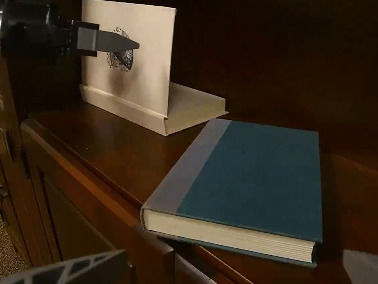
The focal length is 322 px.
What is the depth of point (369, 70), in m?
0.415
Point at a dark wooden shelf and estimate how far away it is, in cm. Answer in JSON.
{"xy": [115, 153], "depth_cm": 43.1}
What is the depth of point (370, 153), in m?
0.451
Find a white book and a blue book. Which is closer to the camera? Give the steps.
White book: pixel (148, 35), depth ≈ 45.4 cm
Blue book: pixel (252, 182), depth ≈ 33.4 cm
Comparison: 33.4 < 45.4
Answer: blue book
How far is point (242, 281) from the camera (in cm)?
26.6
